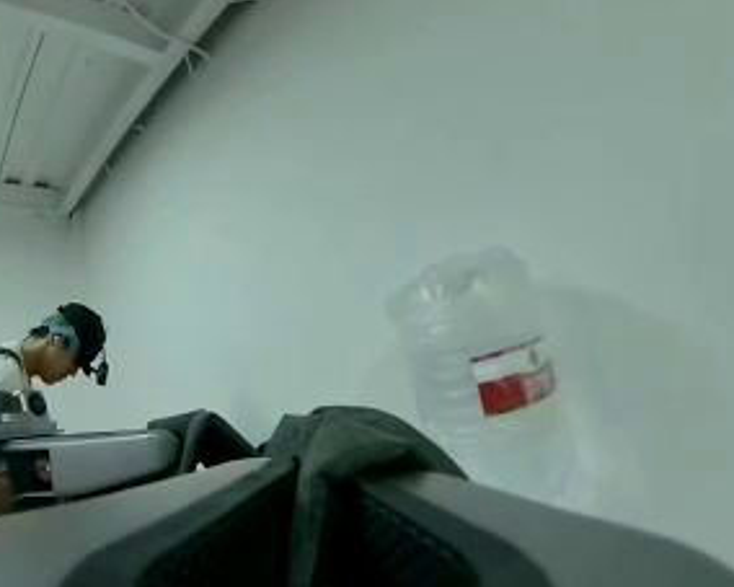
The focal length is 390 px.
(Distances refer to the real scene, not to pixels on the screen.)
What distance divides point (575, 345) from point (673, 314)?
7.89 inches

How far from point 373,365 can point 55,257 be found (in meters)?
2.88

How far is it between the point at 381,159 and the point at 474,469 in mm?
786

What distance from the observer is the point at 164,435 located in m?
0.20

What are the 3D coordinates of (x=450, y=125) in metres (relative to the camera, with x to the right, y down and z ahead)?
(0.214, -0.409, 0.912)

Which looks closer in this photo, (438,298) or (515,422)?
(515,422)

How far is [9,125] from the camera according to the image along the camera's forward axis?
167.2 cm

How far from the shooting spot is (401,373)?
100.6 centimetres

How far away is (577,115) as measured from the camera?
29.44 inches

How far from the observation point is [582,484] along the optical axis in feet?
2.47

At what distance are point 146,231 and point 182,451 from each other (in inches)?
79.47

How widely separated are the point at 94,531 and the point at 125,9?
6.840 ft

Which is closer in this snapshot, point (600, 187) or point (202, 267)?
point (600, 187)

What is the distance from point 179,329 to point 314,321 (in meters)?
0.82

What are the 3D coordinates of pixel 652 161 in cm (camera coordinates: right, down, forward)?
(56.9, -24.7, 67.1)

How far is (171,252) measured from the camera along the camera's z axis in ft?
5.55

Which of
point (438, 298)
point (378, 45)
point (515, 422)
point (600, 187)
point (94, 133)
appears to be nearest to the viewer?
point (515, 422)

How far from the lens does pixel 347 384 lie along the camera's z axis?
1.10m

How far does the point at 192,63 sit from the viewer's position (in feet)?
5.31

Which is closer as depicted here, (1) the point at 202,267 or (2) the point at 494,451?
(2) the point at 494,451

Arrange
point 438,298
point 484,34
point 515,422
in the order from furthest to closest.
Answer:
1. point 484,34
2. point 438,298
3. point 515,422

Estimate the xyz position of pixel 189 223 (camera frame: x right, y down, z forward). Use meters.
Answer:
(-0.780, -0.306, 1.597)

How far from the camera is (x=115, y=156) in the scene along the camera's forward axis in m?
2.20
